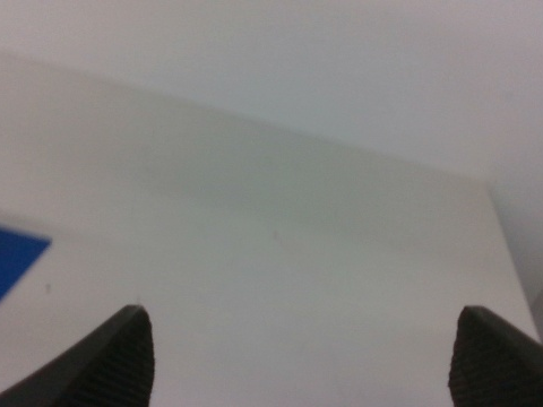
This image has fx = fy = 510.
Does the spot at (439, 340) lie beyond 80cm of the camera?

No

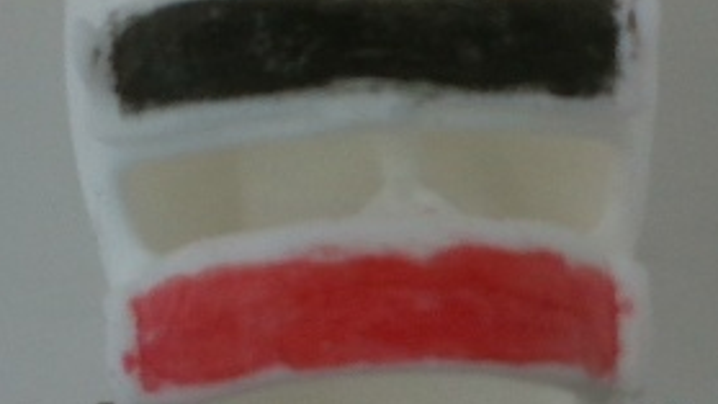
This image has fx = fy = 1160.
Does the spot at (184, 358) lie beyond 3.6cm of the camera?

Yes

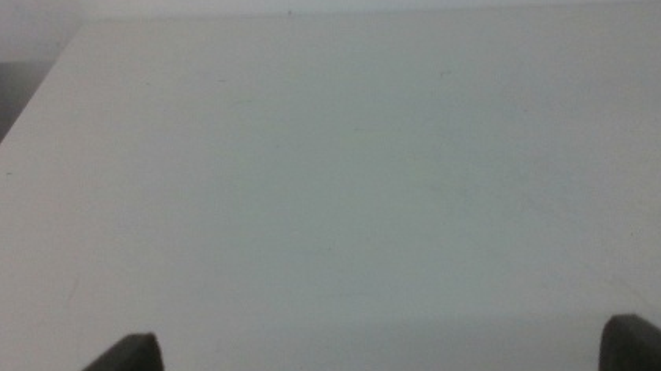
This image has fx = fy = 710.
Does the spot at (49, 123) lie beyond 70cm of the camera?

No

